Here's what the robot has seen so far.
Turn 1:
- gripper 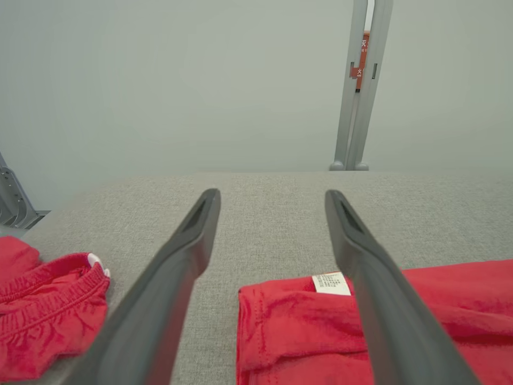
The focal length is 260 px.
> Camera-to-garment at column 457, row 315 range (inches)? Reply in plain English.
The garment at column 457, row 315 has a depth from the camera of 6.9 inches.
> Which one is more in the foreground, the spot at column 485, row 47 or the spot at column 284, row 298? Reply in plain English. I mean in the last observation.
Of the spot at column 485, row 47 and the spot at column 284, row 298, the one in front from the camera's view is the spot at column 284, row 298.
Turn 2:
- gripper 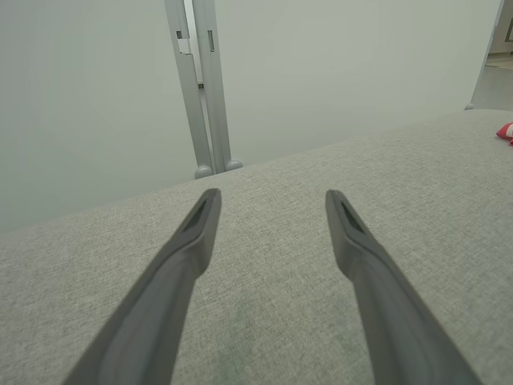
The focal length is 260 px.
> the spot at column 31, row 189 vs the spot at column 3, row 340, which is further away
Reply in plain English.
Of the spot at column 31, row 189 and the spot at column 3, row 340, the more distant from the viewpoint is the spot at column 31, row 189.
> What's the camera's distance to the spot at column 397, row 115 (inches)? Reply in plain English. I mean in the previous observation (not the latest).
The z-distance from the camera to the spot at column 397, row 115 is 25.5 inches.
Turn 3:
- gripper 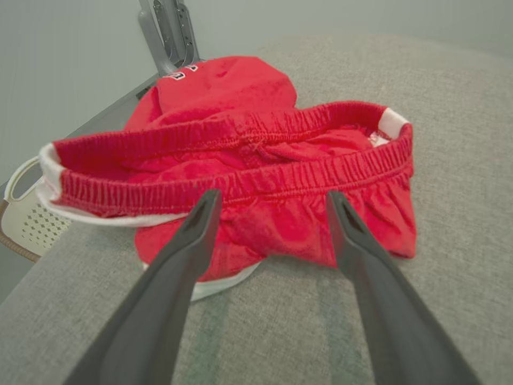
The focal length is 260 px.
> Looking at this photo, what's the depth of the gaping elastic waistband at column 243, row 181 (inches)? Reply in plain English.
The z-distance from the camera to the gaping elastic waistband at column 243, row 181 is 5.1 inches.
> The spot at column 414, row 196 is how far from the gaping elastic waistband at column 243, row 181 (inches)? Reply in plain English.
As the crow flies, the gaping elastic waistband at column 243, row 181 to the spot at column 414, row 196 is 4.0 inches.
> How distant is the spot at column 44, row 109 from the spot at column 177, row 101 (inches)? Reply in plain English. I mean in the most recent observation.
The 3D distance between the spot at column 177, row 101 and the spot at column 44, row 109 comes to 22.9 inches.
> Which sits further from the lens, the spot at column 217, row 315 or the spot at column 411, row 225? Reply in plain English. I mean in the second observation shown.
Checking the spot at column 411, row 225 against the spot at column 217, row 315, the farther from the camera turns out to be the spot at column 411, row 225.
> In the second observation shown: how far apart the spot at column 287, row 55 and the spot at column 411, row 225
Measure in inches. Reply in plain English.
A straight line from the spot at column 287, row 55 to the spot at column 411, row 225 would be 18.8 inches long.
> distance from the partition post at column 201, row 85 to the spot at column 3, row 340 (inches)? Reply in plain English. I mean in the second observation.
distance from the partition post at column 201, row 85 to the spot at column 3, row 340 is roughly 18.5 inches
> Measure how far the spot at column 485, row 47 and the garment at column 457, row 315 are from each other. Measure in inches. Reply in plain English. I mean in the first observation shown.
Measured point to point, the spot at column 485, row 47 and the garment at column 457, row 315 are 26.8 inches apart.
